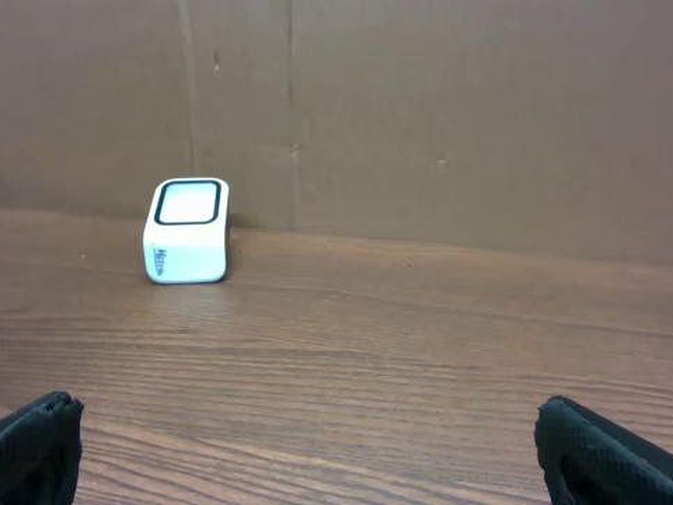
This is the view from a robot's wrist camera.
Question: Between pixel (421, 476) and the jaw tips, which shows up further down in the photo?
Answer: Pixel (421, 476) is further down in the photo.

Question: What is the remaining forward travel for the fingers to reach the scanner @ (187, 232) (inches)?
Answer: That'd be 15.4 inches.

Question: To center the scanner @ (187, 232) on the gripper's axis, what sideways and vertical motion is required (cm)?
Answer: Move the gripper 14.9 centimetres to the left and 11.8 centimetres down.

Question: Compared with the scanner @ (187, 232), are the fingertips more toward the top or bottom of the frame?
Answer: The fingertips are nearer the bottom of the frame than the scanner @ (187, 232).

